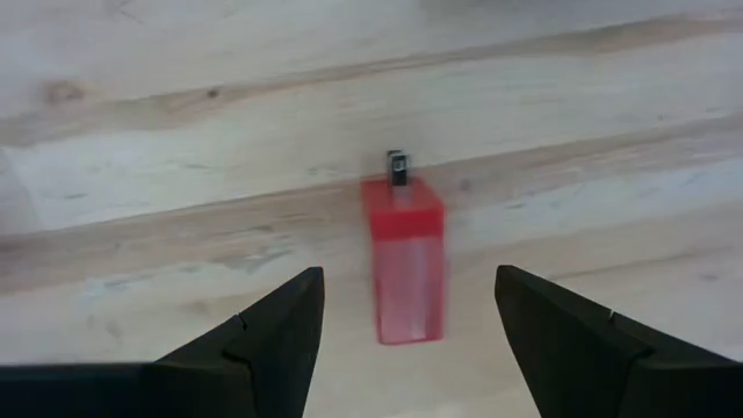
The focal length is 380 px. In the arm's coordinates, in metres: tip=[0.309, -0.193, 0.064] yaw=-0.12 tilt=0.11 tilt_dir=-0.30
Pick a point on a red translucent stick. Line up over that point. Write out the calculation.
Red translucent stick: at (404, 260)
Going straight down, the gripper lands at: (396, 242)
Offset right in the image ≈ 0.003 m
Offset up in the image ≈ -0.007 m
Image right, in the arm's axes = (cos(yaw), sin(yaw)) = (cos(-0.12), sin(-0.12)) = (0.993, -0.120)
Image up, in the arm's axes = (-sin(yaw), cos(yaw)) = (0.120, 0.993)
Move = offset right × image right + offset up × image up = 0.003 × (0.993, -0.120) + (-0.007) × (0.120, 0.993) = (0.002, -0.007) m
Target = tip + move = (0.309, -0.193) + (0.002, -0.007) = (0.311, -0.200) m
Length of the move = √(0.002² + (-0.007)²) = 0.007 m
Lined up before moving (within 0.02 m)? 0.007 < 0.02, so yes
